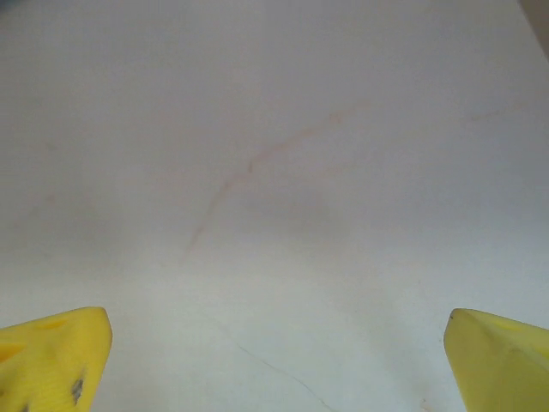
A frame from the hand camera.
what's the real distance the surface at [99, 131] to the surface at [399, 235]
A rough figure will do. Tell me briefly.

~23 cm

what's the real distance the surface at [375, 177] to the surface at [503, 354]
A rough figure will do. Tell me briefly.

~18 cm

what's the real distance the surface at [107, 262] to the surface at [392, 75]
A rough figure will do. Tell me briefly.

~26 cm

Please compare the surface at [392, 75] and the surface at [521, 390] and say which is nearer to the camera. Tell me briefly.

Looks like the surface at [521, 390].

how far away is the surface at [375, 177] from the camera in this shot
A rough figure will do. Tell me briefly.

The camera is 24 cm from the surface at [375, 177].

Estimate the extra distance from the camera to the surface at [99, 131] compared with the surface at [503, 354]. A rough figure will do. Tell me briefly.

18 cm more distance.

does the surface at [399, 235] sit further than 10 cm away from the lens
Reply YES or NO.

YES

